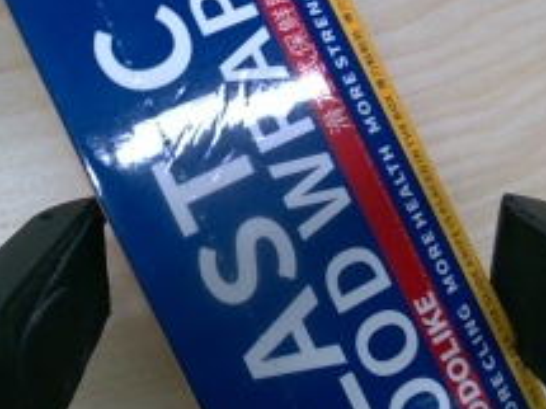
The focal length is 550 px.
Prompt: How far away from the viewer does the spot at x=466, y=19 sit?
Response: 16.2 centimeters

Prompt: How much distance separates the camera from the spot at x=377, y=34?
Response: 15.3 centimeters

Prompt: In terms of distance from the camera, does the spot at x=46, y=392 exceed the spot at x=493, y=16? True or false?
Response: false

Prompt: How far are the spot at x=31, y=311 and the spot at x=13, y=107 from each other?
Response: 7.2 centimeters

Prompt: Work out how far the spot at x=493, y=16 is from the spot at x=377, y=34.
Response: 4.0 centimeters

